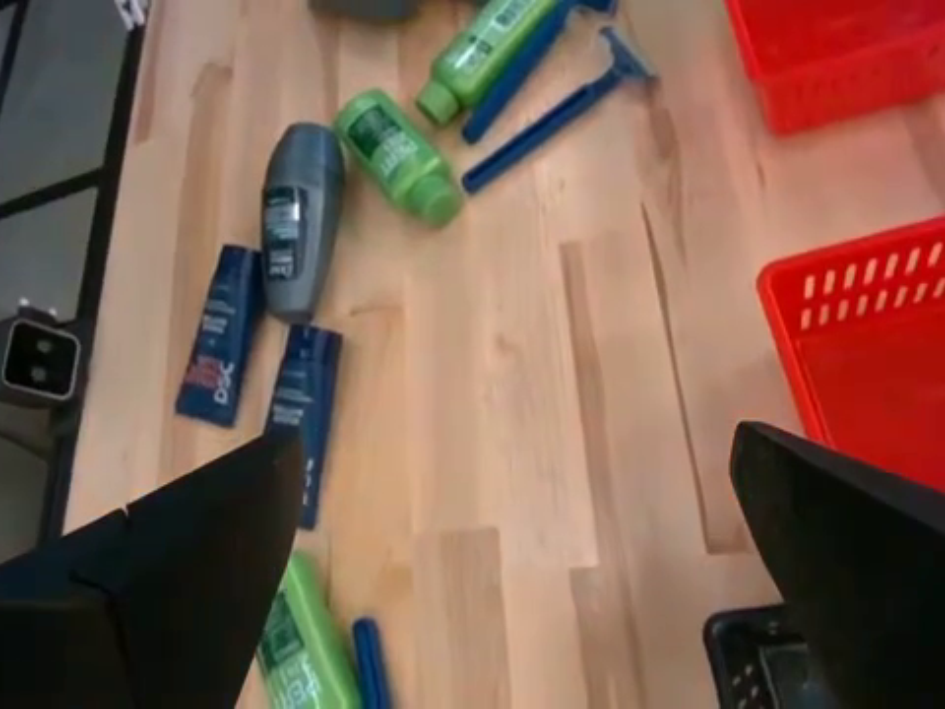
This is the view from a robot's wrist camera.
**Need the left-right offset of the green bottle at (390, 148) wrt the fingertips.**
Probably 57 mm to the left.

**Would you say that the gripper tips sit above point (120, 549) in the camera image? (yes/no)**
Yes.

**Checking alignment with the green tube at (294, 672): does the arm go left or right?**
That's left.

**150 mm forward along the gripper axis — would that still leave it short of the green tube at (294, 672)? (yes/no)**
No

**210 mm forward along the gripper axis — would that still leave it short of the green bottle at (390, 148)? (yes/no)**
Yes

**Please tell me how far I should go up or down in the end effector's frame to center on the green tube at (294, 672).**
It's 171 mm down.

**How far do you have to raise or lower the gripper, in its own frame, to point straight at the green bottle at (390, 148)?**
Move the gripper 36 mm up.

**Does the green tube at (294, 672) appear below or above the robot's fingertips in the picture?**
The green tube at (294, 672) appears below the robot's fingertips in the picture.

